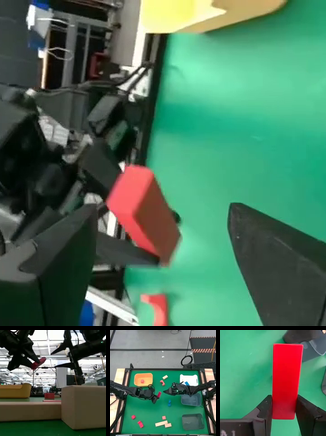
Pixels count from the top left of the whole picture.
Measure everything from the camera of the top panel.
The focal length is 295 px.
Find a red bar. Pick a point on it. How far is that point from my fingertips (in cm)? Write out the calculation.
Where the fingertips would meet: pixel (163, 215), depth ≈ 10.9 cm
Red bar: pixel (146, 215), depth ≈ 14.4 cm
Forward = object depth - fingertip depth = 14.4 - 10.9 = 3.5 cm
Right of the fingertips ≈ -0.5 cm
Down from the fingertips ≈ 0.6 cm
Total distance = sqrt(forward^2 + right^2 + down^2) = sqrt(3.5^2 + (-0.5)^2 + 0.6^2) = 3.6 cm
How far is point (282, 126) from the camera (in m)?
0.259
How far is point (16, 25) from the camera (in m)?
3.760
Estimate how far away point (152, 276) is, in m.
0.495
